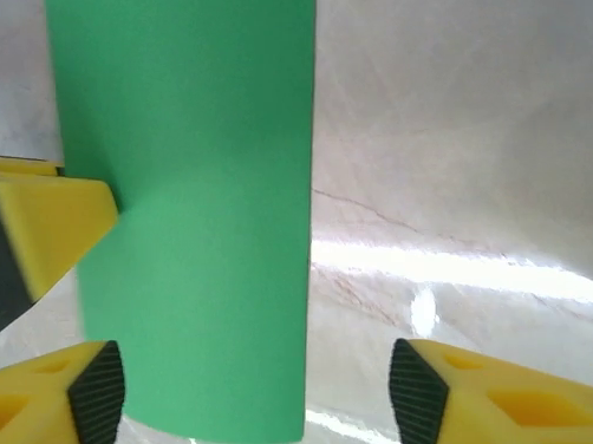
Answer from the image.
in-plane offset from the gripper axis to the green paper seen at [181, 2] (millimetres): left by 24, up by 60
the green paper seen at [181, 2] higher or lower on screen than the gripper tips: higher
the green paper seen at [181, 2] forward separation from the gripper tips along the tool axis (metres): 0.094
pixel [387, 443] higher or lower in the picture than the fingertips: lower
